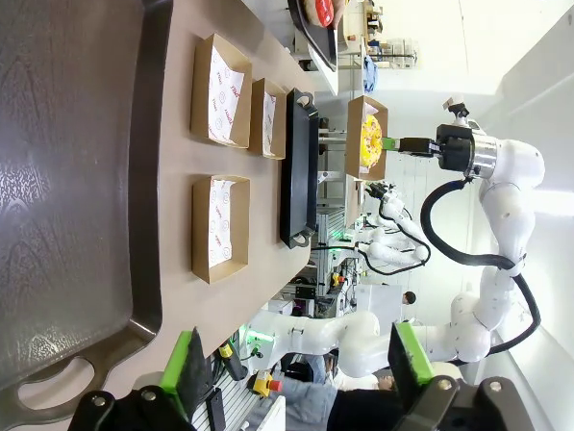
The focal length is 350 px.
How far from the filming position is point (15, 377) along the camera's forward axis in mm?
187

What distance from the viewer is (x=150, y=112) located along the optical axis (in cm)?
32.1

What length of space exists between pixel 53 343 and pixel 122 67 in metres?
0.262

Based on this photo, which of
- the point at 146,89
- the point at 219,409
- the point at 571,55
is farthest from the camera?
the point at 571,55

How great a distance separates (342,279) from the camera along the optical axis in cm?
308.9

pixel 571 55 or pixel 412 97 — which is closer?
pixel 571 55

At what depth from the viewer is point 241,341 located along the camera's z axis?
3.111 feet

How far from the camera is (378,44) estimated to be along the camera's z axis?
3.718 m

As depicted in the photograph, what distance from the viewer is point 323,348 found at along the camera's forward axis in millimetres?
992

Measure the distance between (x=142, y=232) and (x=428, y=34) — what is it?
4257 millimetres

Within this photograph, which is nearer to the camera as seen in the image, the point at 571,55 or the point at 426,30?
the point at 571,55

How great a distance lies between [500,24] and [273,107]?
395.5 cm

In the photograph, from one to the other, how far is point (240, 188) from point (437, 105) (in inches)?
153.58

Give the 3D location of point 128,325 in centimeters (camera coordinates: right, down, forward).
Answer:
(-16.4, 11.3, 32.2)

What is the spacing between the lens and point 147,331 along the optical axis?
1.087 ft

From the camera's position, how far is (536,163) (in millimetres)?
555

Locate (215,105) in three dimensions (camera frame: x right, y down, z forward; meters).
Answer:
(-0.105, -0.161, 0.486)

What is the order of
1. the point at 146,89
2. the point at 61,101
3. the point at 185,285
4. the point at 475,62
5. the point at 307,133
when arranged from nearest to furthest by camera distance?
the point at 61,101 → the point at 146,89 → the point at 185,285 → the point at 307,133 → the point at 475,62

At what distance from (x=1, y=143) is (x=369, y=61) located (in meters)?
3.641

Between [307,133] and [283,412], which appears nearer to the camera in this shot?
[307,133]

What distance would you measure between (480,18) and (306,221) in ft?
12.564

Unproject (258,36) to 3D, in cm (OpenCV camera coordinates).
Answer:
(-5.8, -35.3, 62.2)

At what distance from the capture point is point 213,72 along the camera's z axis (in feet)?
1.540
